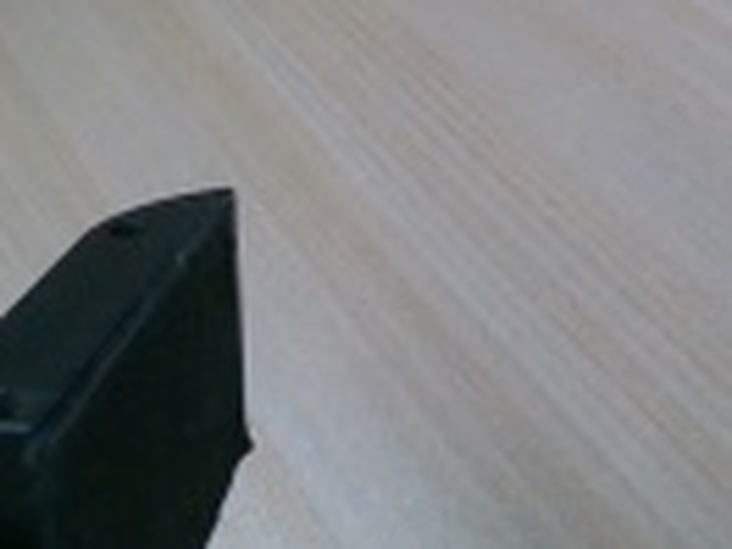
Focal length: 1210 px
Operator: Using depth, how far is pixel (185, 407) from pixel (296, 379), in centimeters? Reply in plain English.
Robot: Taking depth into account, pixel (185, 407) and pixel (296, 379) are 8.4 cm apart.
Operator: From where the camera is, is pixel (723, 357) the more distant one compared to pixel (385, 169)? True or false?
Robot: False.
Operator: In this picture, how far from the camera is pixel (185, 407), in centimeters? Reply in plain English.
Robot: The camera is separated from pixel (185, 407) by 8.9 cm.
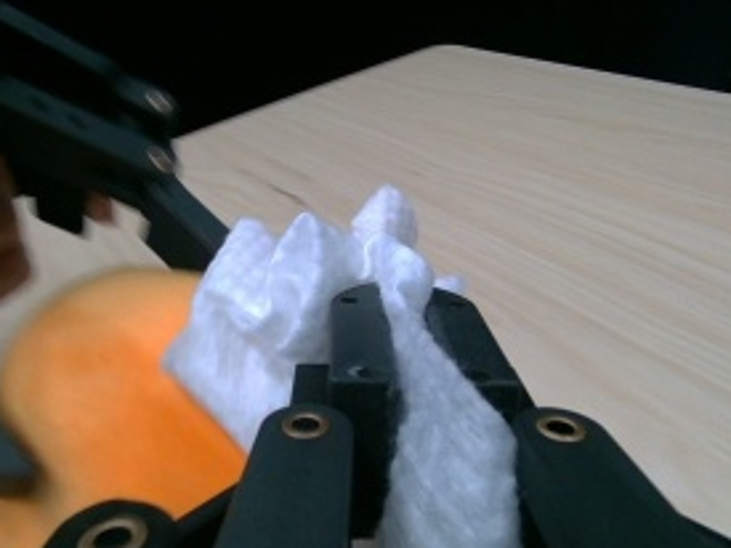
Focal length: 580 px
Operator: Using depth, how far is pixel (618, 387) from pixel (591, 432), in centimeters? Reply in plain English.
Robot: Taking depth into account, pixel (618, 387) and pixel (591, 432) are 19.2 cm apart.
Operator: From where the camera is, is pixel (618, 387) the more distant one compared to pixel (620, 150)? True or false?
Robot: False.
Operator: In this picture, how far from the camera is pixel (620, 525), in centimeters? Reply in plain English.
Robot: The camera is separated from pixel (620, 525) by 5.4 cm.
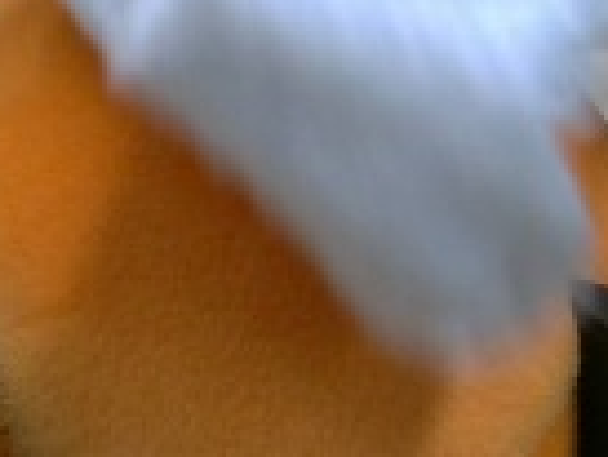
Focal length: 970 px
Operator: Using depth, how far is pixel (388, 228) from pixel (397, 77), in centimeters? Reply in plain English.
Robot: Taking depth into account, pixel (388, 228) and pixel (397, 77) are 1.1 cm apart.
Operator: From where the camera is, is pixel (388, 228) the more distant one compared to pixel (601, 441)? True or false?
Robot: False.
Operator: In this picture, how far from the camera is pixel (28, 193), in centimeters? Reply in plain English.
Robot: The camera is separated from pixel (28, 193) by 7.9 cm.
